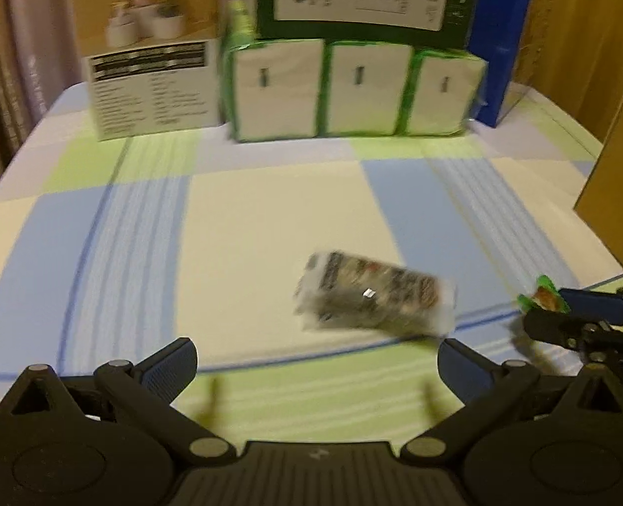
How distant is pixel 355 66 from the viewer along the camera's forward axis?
0.299 m

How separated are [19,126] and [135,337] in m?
1.410

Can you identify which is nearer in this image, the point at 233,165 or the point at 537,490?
the point at 537,490

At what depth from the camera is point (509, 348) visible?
8.00 inches

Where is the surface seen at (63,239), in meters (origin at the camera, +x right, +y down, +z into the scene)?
(-0.187, -0.010, 0.235)

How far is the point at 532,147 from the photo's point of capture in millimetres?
389

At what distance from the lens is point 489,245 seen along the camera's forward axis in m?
0.264

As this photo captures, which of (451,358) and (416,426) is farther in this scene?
(416,426)

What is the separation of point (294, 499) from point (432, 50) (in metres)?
0.362

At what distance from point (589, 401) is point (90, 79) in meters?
0.401

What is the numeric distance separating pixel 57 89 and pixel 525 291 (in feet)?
4.900

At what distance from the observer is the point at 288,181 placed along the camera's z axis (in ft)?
0.972

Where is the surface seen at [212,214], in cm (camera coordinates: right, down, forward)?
(-7.2, -2.8, 26.4)

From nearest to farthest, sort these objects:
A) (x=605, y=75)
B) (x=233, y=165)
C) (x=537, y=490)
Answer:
(x=537, y=490) → (x=233, y=165) → (x=605, y=75)

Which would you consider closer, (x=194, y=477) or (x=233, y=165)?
(x=194, y=477)

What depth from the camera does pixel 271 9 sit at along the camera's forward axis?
251mm

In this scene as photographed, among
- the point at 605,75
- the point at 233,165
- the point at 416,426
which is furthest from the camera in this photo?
the point at 605,75

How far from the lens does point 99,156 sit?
0.308 metres

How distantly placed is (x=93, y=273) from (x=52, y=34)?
4.199ft

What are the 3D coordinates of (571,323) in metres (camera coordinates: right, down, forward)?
(0.135, 0.037, 0.157)

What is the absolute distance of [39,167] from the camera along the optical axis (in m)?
0.294

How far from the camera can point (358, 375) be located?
18.9 centimetres

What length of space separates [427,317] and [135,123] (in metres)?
0.317
